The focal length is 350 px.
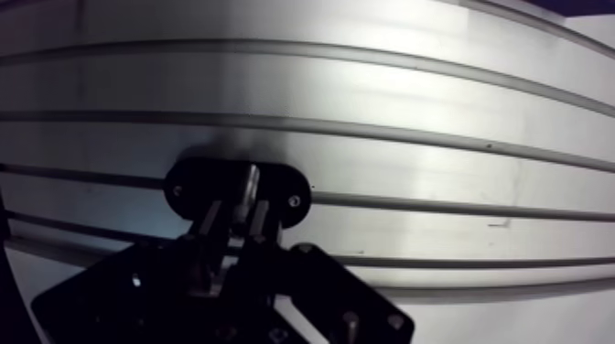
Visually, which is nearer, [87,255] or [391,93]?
[391,93]

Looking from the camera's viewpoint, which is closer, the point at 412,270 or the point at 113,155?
the point at 113,155

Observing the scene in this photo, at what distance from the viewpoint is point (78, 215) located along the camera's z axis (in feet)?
0.840

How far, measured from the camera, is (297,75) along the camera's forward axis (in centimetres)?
21.7

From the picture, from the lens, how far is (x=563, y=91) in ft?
0.708

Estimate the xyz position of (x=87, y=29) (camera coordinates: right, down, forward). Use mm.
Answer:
(-159, -112, 204)

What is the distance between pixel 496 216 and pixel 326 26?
192 millimetres

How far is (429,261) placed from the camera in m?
0.264

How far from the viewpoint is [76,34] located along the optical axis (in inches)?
8.07

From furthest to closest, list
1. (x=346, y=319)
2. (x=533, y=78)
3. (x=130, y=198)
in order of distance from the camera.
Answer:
(x=130, y=198) > (x=533, y=78) > (x=346, y=319)

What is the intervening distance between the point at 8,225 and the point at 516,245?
1.598 feet

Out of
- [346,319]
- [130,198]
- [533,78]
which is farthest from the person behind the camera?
[130,198]

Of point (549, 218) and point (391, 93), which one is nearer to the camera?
point (391, 93)

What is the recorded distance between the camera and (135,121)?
23.1cm

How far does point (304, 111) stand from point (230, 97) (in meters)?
0.050

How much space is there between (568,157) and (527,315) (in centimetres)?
15.7

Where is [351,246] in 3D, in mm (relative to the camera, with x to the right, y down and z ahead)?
(36, 49, 258)

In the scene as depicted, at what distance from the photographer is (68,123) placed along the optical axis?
9.02 inches

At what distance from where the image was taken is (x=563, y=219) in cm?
25.0

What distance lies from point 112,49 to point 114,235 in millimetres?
153

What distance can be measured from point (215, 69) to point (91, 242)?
0.188 m

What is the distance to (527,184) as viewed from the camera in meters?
0.238

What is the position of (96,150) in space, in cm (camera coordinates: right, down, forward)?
(-16.0, -2.4, 23.6)
